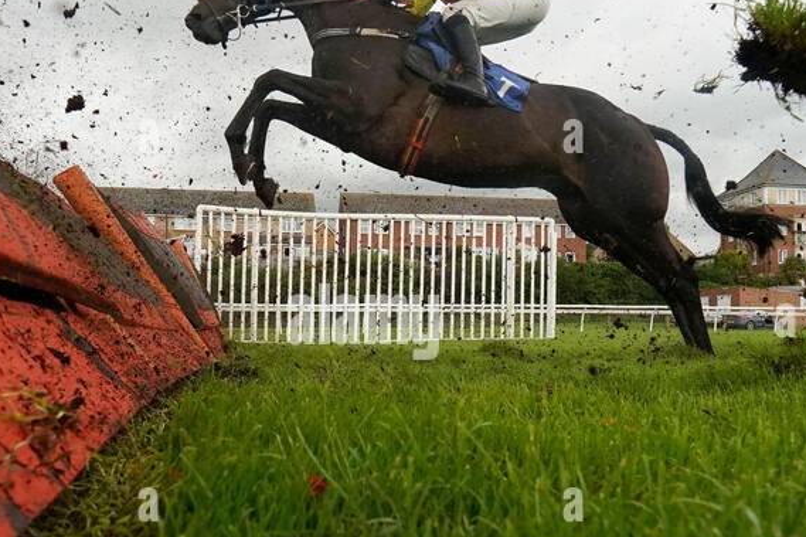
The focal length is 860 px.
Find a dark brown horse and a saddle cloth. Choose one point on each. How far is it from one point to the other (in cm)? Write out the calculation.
Dark brown horse: at (455, 138), depth ~ 416.8 cm
Saddle cloth: at (442, 58), depth ~ 403.4 cm
Gap across the image ~ 34.2 cm
Depth gap = 416.8 - 403.4 = 13.4 cm
Distance = sqrt(gap across the image**2 + depth gap**2) = sqrt(34.2**2 + 13.4**2) = 36.7 cm
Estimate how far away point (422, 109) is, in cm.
408.7
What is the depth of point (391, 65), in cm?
406.8
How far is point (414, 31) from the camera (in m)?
4.068
